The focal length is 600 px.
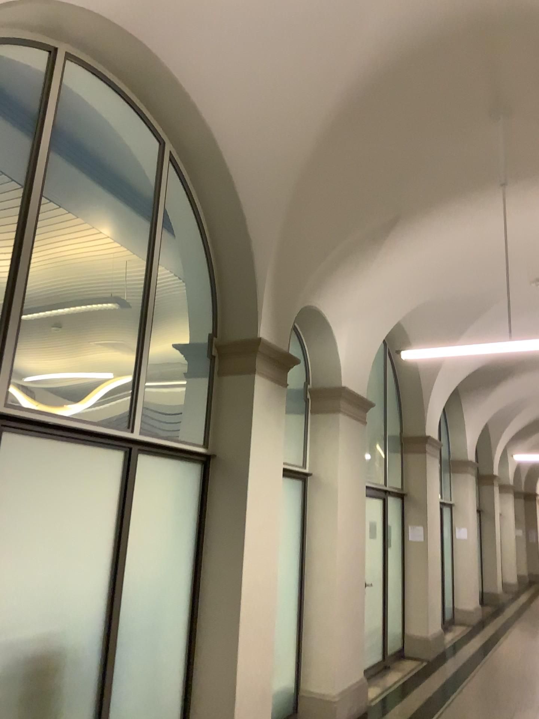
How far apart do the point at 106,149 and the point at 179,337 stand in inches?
62.0

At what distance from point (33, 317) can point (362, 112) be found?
260cm

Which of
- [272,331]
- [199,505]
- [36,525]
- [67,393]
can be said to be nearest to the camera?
[36,525]

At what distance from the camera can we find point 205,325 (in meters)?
4.78

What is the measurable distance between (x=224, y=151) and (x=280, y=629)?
360 cm

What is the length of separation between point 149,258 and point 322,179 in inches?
57.8

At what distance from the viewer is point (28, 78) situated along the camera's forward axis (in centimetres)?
388

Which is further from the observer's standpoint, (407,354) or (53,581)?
(407,354)

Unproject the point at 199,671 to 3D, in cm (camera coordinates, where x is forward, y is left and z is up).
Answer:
(394, 46, -211)

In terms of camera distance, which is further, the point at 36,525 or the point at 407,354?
the point at 407,354

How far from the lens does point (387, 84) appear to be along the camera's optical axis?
396 centimetres

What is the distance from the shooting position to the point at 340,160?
4410 mm

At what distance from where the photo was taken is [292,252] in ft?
15.5

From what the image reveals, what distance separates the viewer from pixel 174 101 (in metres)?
3.85

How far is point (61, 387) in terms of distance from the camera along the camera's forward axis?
319 cm

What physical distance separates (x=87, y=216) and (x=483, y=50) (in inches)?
105

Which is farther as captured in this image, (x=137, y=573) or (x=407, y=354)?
(x=407, y=354)

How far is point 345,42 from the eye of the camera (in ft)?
12.0

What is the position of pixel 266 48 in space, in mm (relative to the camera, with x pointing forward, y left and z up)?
(3646, 10, 1856)

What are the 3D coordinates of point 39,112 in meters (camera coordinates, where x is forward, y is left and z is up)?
(3.24, 1.24, 1.30)

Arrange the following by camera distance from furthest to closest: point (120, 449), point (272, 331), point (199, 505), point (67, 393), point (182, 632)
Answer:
point (272, 331) → point (199, 505) → point (182, 632) → point (120, 449) → point (67, 393)

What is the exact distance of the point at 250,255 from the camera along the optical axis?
14.8ft

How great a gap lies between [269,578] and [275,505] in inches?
20.5
